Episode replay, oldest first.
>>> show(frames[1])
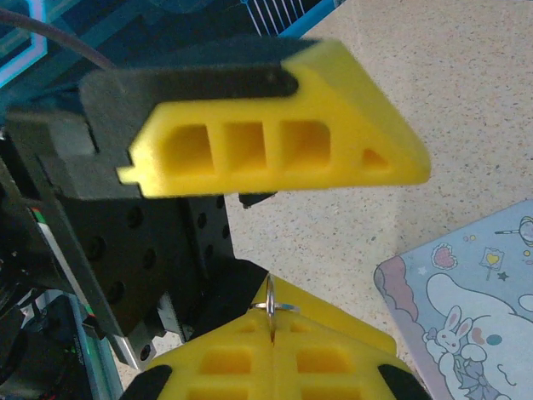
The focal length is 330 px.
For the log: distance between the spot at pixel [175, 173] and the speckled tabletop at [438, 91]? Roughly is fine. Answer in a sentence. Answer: The distance is about 44 centimetres.
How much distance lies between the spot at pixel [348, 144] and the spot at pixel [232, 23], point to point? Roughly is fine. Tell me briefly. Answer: Straight line: 66 centimetres.
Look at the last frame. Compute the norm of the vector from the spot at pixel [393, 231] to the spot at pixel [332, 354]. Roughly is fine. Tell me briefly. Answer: About 29 centimetres.
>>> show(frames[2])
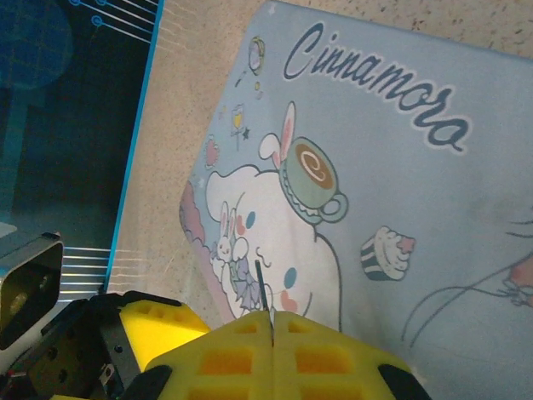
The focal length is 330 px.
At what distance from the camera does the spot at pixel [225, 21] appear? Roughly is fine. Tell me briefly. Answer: Roughly 37 centimetres from the viewpoint.
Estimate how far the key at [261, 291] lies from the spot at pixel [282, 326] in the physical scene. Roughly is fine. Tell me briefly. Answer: approx 4 centimetres
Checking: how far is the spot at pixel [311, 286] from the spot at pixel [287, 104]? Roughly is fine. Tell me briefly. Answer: About 7 centimetres, straight-line.
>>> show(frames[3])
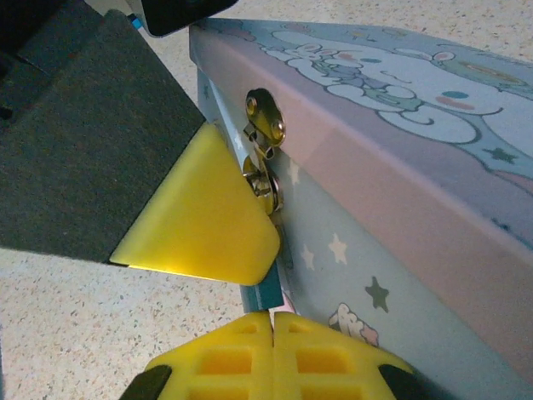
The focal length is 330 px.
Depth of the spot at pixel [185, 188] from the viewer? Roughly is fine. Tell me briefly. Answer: 7 centimetres, roughly.
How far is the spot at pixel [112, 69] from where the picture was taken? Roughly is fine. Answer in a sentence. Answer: It's about 7 centimetres away.
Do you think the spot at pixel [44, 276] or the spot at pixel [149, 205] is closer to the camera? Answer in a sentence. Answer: The spot at pixel [149, 205] is closer.
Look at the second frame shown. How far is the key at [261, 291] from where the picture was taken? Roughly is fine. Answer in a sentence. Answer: It's roughly 12 centimetres from the lens.
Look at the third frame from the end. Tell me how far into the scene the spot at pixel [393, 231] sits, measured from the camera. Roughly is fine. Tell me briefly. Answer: Roughly 33 centimetres from the viewpoint.
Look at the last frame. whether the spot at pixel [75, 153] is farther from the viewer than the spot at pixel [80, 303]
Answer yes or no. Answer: no
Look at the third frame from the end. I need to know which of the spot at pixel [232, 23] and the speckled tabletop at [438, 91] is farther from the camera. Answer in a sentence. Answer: The farther one is the spot at pixel [232, 23].
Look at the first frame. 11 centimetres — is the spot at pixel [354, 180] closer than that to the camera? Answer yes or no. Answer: yes
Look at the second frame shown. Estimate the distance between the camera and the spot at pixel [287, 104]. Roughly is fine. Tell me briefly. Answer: Somewhere near 13 centimetres.
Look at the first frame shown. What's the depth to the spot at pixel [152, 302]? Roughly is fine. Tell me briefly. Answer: 11 centimetres or so.
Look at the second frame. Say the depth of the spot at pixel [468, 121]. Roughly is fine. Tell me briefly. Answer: Around 7 centimetres.
